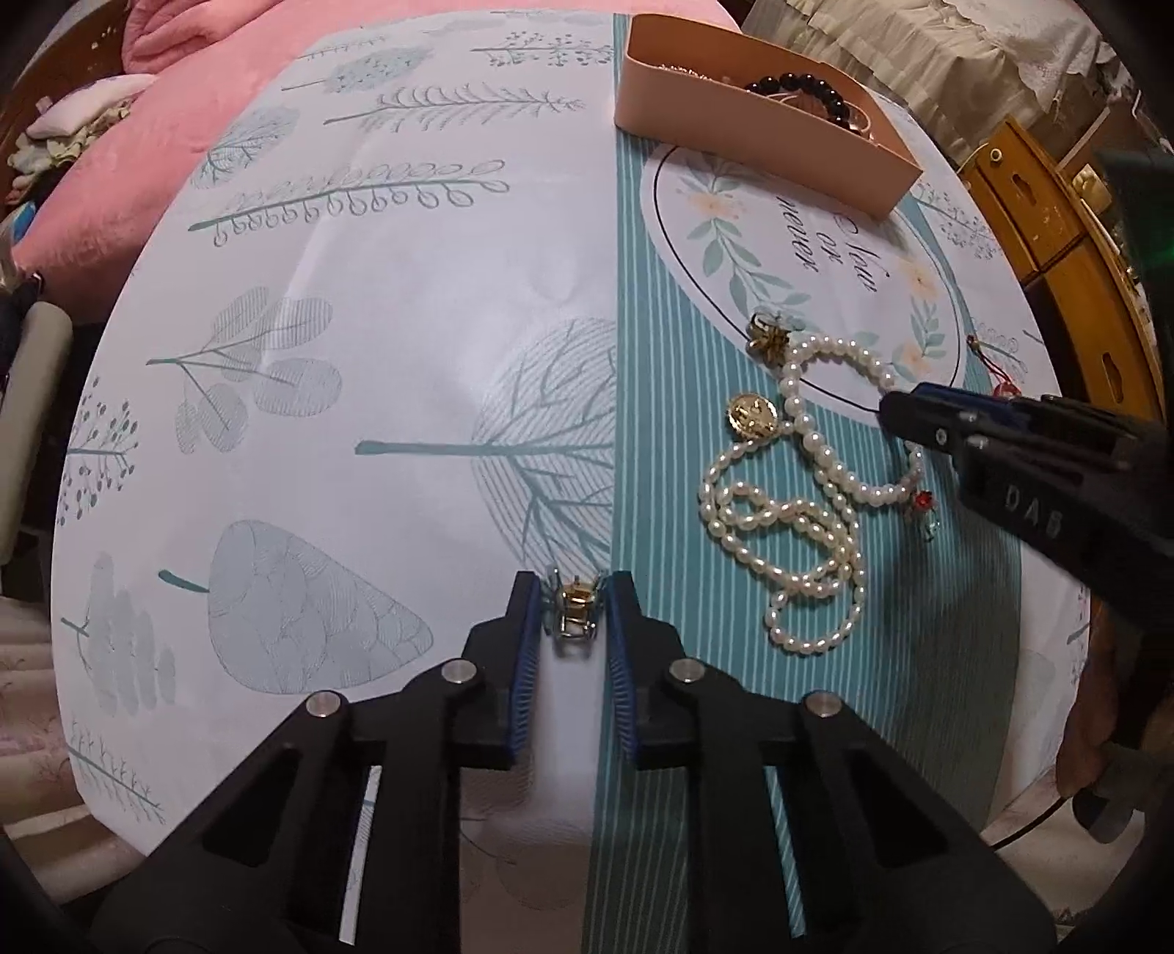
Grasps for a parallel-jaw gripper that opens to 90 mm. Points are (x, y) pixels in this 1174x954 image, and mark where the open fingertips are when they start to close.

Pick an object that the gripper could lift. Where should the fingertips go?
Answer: [[728, 312], [802, 354]]

